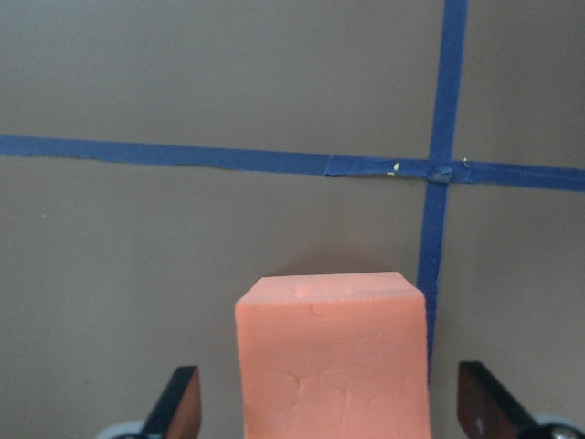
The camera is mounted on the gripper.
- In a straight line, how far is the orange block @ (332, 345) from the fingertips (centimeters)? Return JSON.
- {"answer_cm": 3.3}
